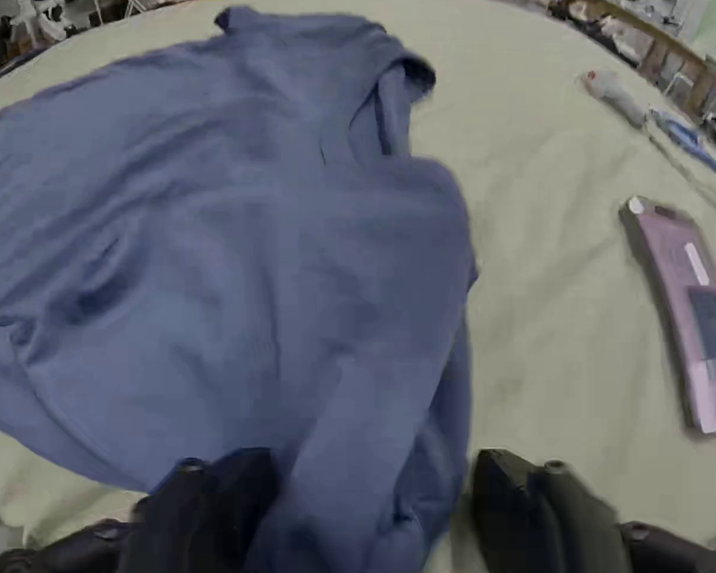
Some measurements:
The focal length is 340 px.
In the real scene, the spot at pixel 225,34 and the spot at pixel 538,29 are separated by 65.0 centimeters, point to point.
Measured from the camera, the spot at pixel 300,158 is 19.8 centimeters away.
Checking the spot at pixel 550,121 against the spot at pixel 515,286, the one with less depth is the spot at pixel 515,286.
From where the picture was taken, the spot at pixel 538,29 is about 53.0 centimeters away.
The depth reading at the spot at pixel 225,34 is 31.2 centimeters.
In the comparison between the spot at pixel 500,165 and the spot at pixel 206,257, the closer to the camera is the spot at pixel 206,257.
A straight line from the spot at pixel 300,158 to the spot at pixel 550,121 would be 22.1 centimeters long.
